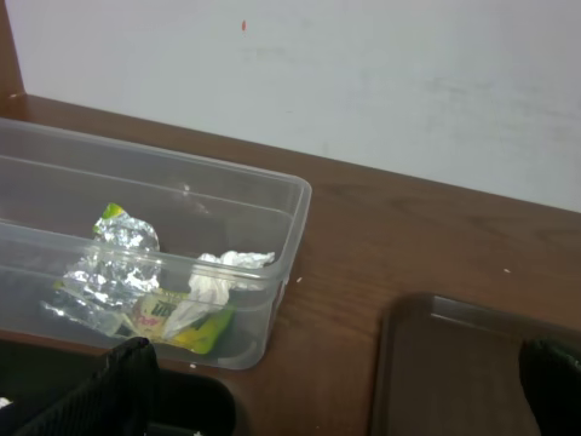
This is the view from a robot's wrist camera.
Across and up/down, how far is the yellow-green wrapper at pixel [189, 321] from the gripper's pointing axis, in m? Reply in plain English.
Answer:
Aligning the claw with the yellow-green wrapper at pixel [189, 321] in the tool frame takes 0.099 meters to the left and 0.106 meters down.
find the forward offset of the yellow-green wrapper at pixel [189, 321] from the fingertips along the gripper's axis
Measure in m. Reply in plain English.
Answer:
Still 0.136 meters.
